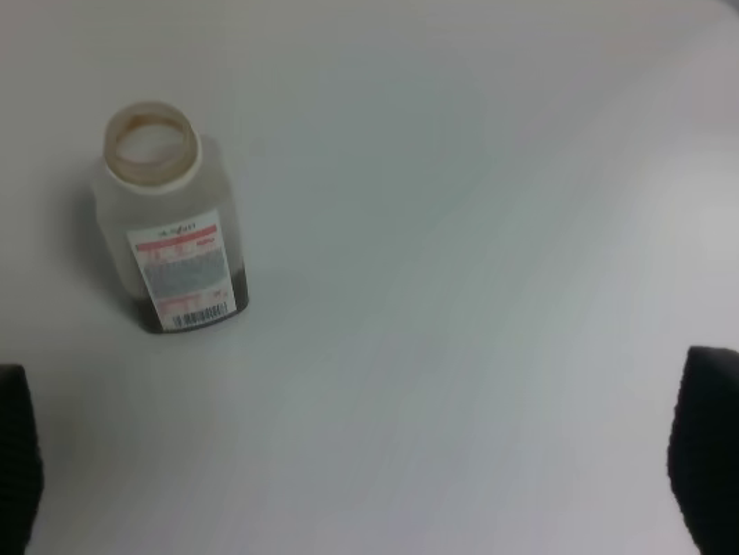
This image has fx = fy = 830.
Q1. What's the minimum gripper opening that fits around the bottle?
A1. About 61mm.

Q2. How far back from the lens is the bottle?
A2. About 352mm.

